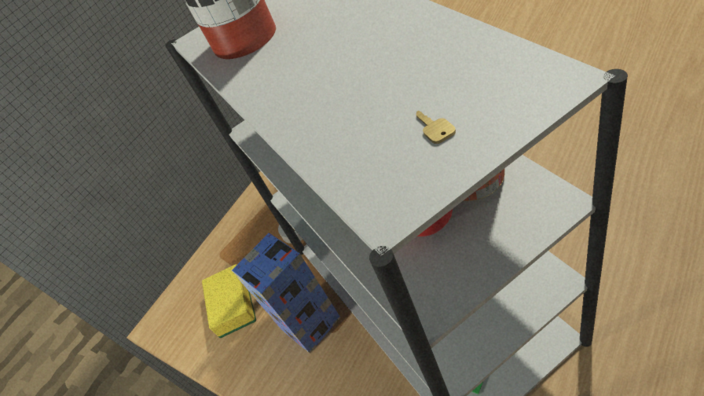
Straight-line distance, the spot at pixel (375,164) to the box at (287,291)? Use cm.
37.5 cm
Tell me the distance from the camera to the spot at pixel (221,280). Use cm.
91.0 cm
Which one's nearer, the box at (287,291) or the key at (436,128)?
the key
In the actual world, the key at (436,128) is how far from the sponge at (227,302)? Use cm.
60.1 cm
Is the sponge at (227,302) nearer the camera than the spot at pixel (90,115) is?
yes
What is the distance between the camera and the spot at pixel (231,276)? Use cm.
90.8 cm
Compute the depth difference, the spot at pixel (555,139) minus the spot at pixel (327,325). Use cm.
13.4 cm
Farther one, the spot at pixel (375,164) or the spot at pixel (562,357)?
the spot at pixel (562,357)
